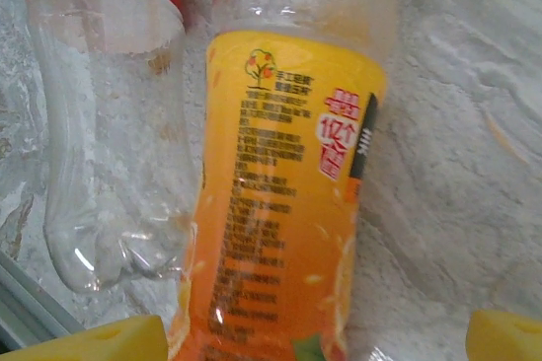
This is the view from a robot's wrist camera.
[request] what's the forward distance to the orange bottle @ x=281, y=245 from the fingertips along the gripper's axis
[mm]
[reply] The orange bottle @ x=281, y=245: 22 mm.
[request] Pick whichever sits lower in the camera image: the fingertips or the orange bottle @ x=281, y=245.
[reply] In the camera image, the fingertips appear lower than the orange bottle @ x=281, y=245.
